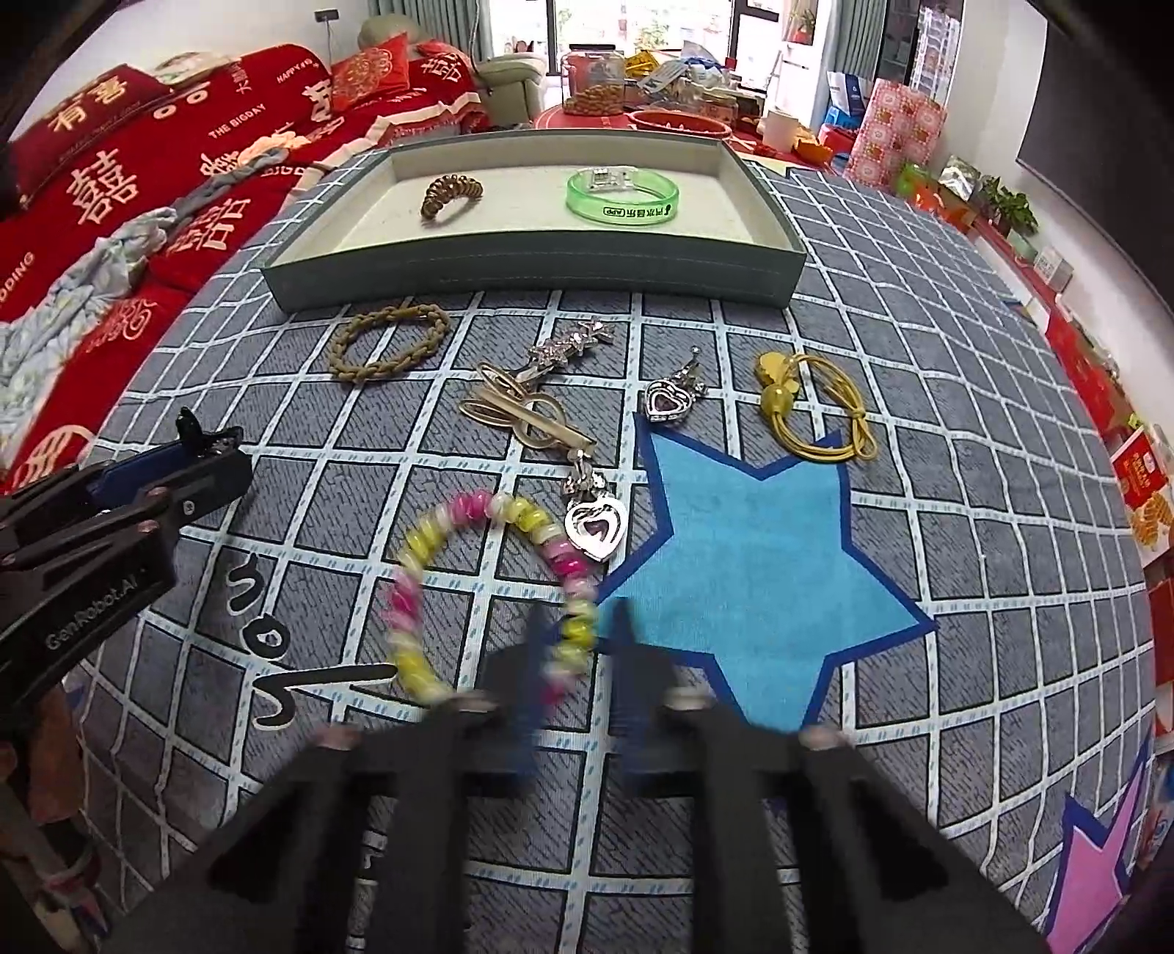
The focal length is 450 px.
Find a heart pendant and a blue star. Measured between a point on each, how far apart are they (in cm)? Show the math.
Heart pendant: pixel (596, 525), depth ≈ 14.2 cm
Blue star: pixel (752, 577), depth ≈ 13.4 cm
Offset in the image plane ≈ 5.2 cm
Depth offset = 14.2 − 13.4 = 0.8 cm
Straight-line distance = √(offset in the image plane² + depth offset²) = √(5.2² + 0.8²) = 5.3 cm
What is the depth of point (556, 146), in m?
0.29
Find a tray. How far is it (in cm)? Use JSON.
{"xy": [731, 243], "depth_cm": 17.2}
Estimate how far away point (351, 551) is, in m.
0.14
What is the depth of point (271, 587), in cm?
13.3
